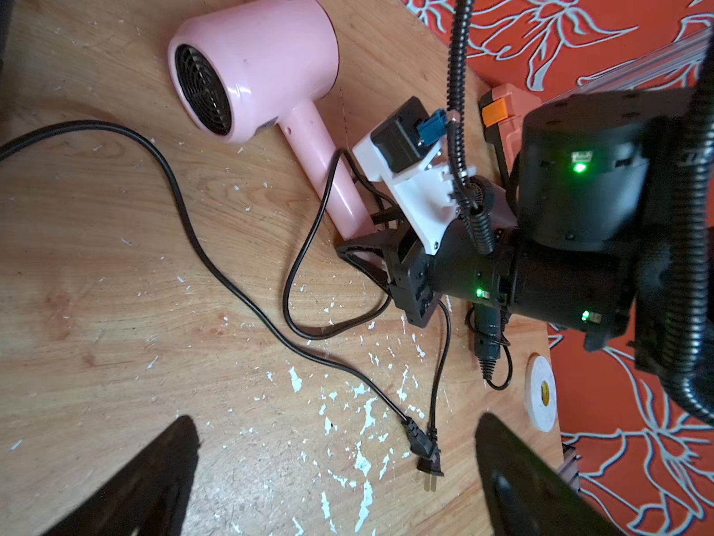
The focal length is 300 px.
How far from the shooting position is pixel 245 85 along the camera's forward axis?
0.187m

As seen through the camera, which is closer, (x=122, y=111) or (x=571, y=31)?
(x=122, y=111)

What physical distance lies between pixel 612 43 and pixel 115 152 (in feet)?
2.724

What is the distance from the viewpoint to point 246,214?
0.240 meters

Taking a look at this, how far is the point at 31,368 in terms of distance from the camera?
0.147 meters

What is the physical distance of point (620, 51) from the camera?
61.4cm

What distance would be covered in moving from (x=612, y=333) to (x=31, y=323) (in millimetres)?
316

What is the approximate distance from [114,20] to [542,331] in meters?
0.777

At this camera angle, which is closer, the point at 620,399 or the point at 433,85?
the point at 433,85

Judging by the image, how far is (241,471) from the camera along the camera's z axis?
0.709 feet

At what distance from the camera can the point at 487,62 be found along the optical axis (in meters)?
0.609

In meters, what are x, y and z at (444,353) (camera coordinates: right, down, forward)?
(0.111, 0.102, 0.400)

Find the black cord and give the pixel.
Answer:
(178, 204)

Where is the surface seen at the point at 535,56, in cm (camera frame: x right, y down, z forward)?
(34.8, -39.0, 61.0)

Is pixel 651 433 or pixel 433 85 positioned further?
pixel 651 433

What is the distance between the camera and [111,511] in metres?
0.058

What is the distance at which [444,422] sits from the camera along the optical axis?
1.283 ft
